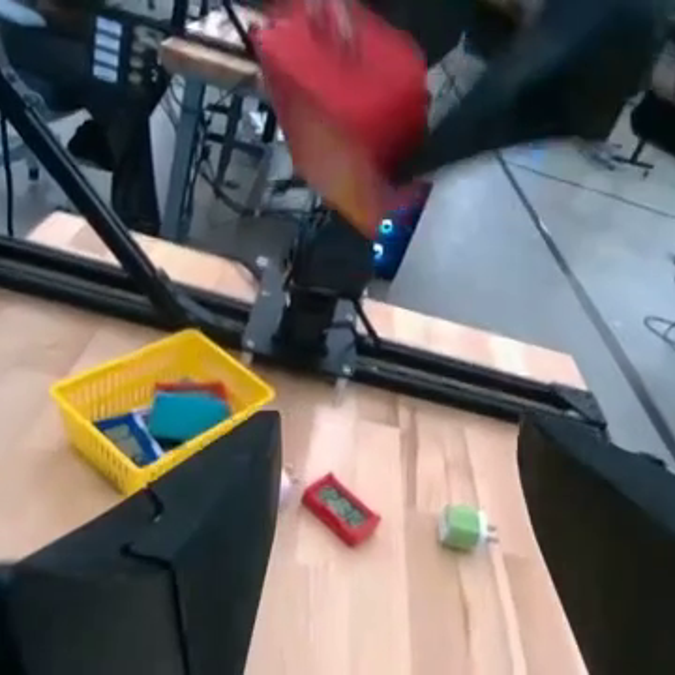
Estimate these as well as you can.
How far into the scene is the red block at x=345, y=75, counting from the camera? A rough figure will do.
6 in or so.
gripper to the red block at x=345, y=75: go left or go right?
I'm going with left.
